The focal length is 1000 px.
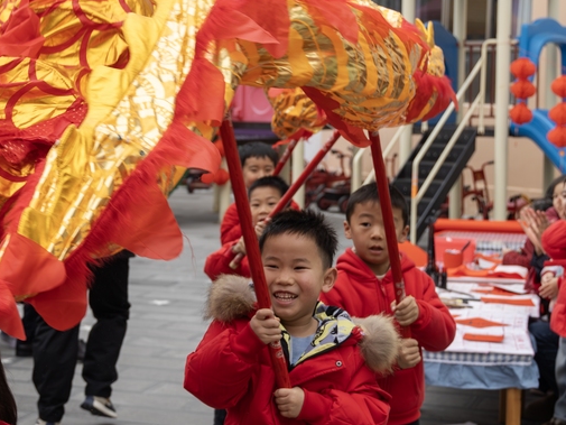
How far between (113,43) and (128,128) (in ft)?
0.76

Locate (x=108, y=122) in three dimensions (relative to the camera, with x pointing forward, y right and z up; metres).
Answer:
(1.49, -0.26, 0.13)

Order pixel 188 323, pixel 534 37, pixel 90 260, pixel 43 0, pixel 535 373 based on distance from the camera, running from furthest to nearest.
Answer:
pixel 534 37, pixel 188 323, pixel 535 373, pixel 43 0, pixel 90 260

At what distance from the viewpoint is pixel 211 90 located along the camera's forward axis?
159 centimetres

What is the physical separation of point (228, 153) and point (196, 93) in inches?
11.3

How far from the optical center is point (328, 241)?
7.97 feet

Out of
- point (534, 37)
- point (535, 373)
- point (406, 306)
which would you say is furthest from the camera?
point (534, 37)

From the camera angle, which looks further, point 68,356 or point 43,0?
point 68,356

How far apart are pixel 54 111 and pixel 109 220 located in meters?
0.26

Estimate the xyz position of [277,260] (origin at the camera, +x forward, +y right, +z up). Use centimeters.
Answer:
(232, -1, -11)

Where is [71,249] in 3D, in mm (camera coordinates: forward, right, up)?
(1402, -298, -52)

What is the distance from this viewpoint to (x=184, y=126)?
4.99ft

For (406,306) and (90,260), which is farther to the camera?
(406,306)

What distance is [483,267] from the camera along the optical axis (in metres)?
5.91

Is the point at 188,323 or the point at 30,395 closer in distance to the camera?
the point at 30,395

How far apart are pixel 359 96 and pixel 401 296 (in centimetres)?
84

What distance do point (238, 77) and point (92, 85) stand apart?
0.89ft

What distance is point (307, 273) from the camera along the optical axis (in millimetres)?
2304

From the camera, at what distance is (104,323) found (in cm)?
464

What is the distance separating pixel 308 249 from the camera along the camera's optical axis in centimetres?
231

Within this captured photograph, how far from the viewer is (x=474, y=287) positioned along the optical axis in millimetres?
5264

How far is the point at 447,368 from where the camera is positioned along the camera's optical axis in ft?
13.6

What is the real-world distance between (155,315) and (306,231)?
528cm
